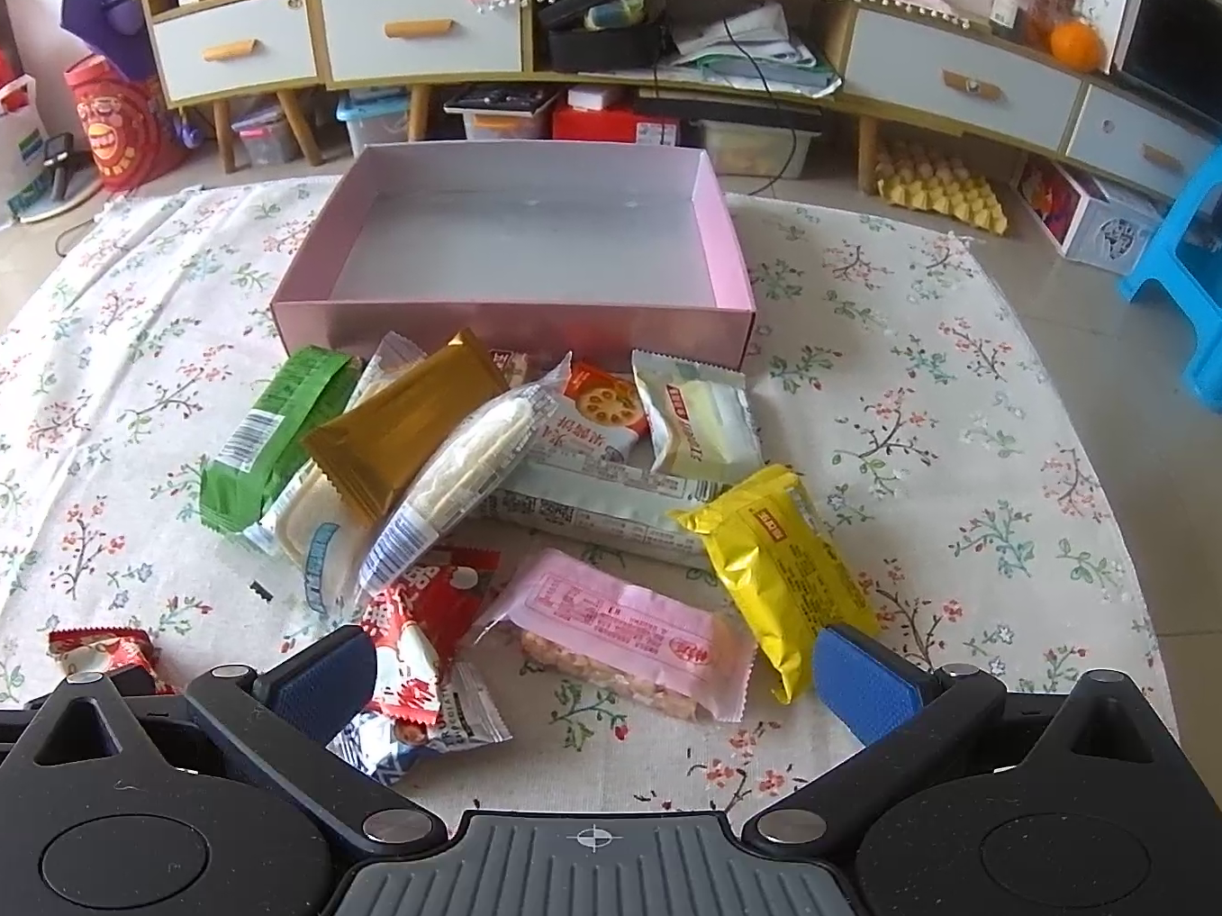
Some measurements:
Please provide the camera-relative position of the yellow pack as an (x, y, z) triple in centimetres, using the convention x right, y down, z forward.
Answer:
(7.1, 4.2, 24.2)
